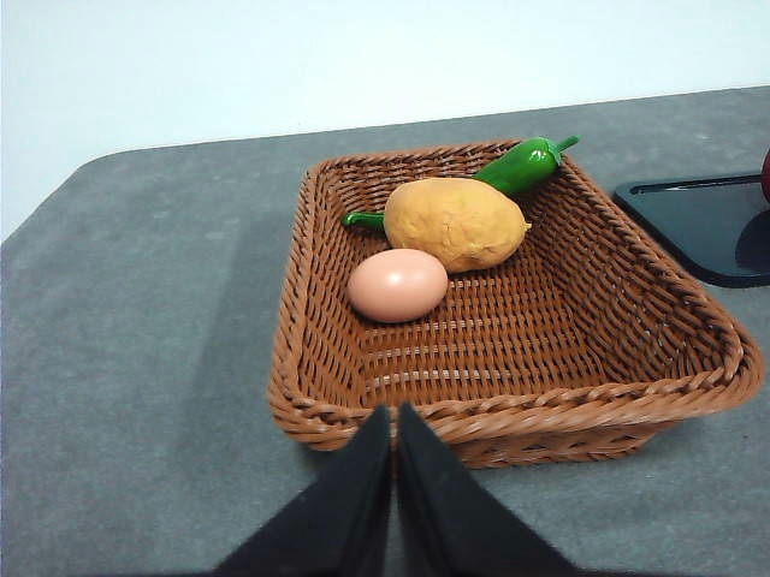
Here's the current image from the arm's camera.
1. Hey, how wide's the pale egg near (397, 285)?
Maybe 5.8 cm.
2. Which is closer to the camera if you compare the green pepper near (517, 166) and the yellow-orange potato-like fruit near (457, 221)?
That's the yellow-orange potato-like fruit.
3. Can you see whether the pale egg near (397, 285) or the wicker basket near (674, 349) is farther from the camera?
The pale egg is farther.
